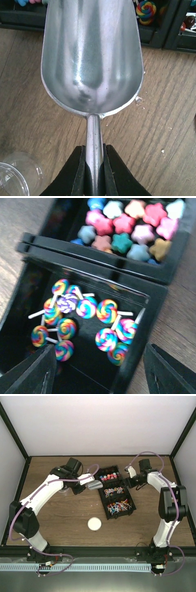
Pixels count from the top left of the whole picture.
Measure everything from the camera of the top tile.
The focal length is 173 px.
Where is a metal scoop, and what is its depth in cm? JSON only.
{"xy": [91, 51], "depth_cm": 11.0}
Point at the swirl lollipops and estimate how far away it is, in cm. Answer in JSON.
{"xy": [147, 8], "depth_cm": 23.4}
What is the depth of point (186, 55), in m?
0.242
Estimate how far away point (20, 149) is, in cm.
27.8
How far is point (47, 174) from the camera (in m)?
0.272
